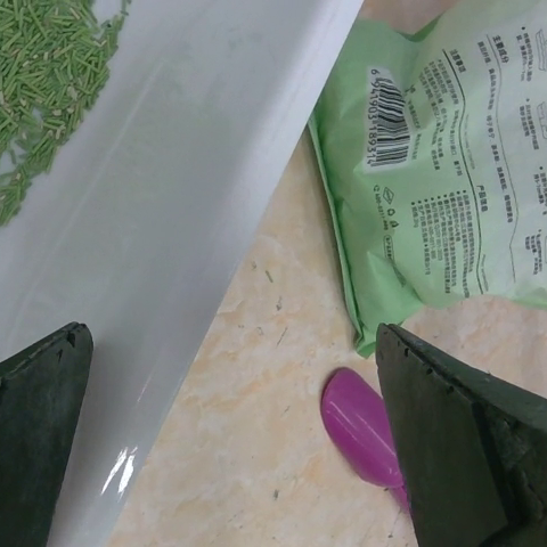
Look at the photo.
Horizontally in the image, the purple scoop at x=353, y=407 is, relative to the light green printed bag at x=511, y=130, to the left.
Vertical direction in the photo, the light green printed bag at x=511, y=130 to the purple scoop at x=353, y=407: down.
